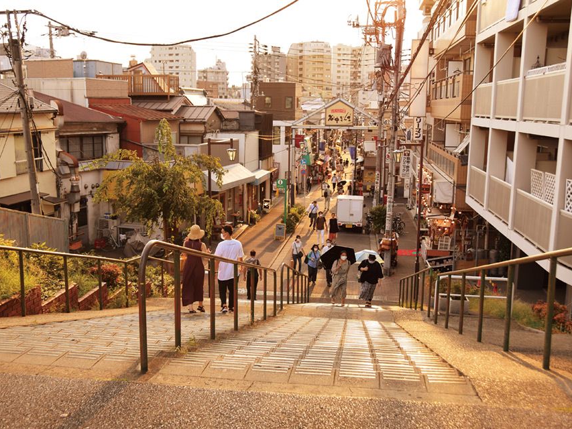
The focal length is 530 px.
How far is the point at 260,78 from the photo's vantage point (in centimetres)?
7707

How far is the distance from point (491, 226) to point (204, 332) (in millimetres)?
15388

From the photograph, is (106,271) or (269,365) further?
(106,271)

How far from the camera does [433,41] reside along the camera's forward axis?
92.8ft

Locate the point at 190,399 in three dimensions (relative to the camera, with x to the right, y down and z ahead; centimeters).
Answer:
(-63, 121, 344)

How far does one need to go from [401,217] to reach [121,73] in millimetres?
25955

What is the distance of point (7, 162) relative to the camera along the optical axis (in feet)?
60.8

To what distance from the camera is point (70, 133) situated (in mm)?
22920

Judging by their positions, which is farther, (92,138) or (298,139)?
(298,139)

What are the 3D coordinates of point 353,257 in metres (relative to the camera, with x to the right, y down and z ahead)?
(2.01, 1.30, 15.88)

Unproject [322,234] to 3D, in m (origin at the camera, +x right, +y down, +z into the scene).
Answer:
(1.83, 1.00, 26.80)

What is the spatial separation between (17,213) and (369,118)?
85.0ft

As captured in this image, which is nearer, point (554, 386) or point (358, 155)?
point (554, 386)

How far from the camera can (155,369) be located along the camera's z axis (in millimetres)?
4026

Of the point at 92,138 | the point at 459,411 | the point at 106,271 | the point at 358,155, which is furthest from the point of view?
the point at 358,155

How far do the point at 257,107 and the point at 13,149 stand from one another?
153 feet

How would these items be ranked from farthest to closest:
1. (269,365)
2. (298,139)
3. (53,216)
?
(298,139) → (53,216) → (269,365)

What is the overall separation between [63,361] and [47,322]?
2414 mm

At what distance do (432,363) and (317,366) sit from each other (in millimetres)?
1115

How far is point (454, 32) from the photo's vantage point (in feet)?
70.9

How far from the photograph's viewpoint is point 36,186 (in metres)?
15.2

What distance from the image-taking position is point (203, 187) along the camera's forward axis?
24048mm

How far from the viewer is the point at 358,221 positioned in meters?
31.5
